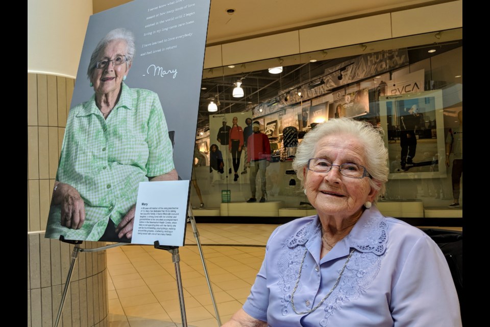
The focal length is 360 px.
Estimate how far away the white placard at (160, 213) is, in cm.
173.2
